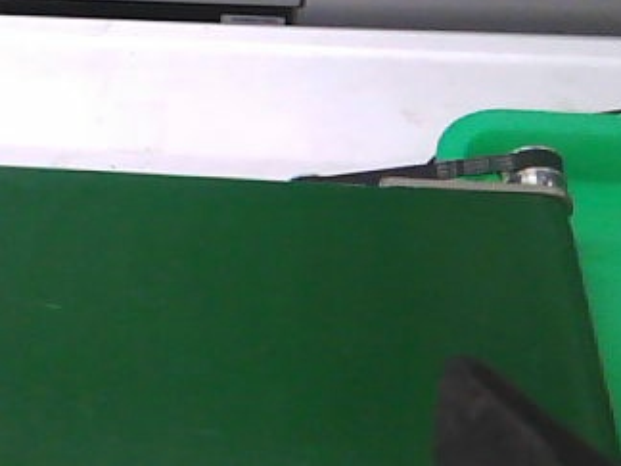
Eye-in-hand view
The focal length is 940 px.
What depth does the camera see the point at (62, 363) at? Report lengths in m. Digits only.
0.345
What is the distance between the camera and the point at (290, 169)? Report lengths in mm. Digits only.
496
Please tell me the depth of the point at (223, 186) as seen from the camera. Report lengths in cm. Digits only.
40.1
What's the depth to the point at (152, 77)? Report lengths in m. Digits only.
0.531
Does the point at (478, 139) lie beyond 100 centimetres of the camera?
No
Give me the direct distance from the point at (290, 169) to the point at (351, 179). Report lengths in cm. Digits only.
7.0
